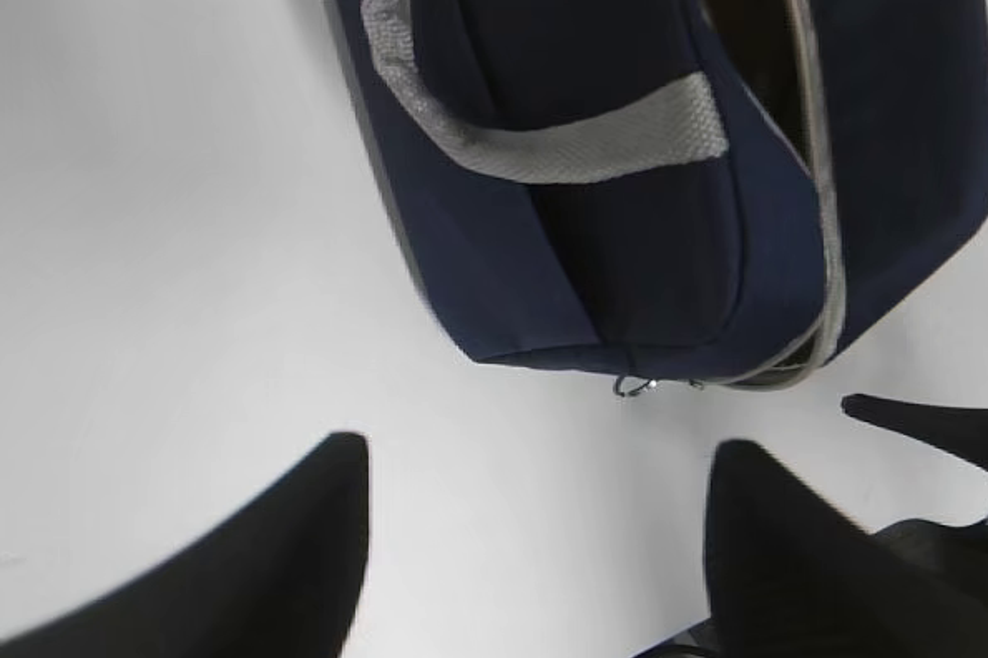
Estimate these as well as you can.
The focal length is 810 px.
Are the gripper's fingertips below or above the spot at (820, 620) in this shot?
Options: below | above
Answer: above
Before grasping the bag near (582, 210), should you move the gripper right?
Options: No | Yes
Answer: Yes
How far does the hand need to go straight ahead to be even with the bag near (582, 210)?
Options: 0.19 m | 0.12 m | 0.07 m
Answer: 0.12 m
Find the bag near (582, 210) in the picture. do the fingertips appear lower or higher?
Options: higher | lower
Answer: lower
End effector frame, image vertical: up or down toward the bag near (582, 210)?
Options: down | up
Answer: up
